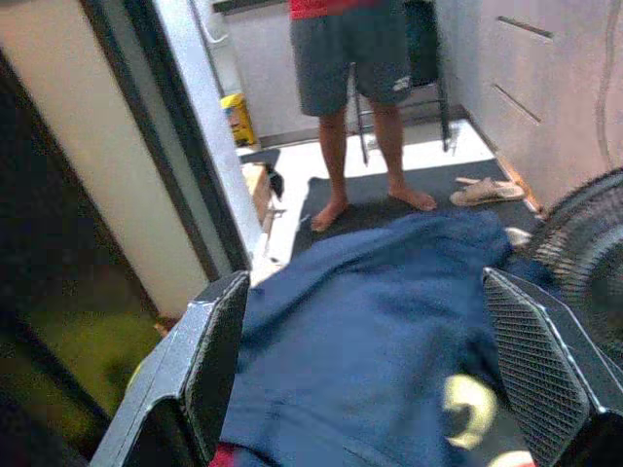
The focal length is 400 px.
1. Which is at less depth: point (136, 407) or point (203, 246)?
point (136, 407)
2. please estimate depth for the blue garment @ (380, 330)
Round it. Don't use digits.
nine inches
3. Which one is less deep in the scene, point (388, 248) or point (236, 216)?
point (388, 248)
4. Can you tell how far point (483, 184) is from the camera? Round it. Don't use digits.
fifty inches
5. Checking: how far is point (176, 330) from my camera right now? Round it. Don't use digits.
three inches
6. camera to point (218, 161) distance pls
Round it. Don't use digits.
thirty-nine inches
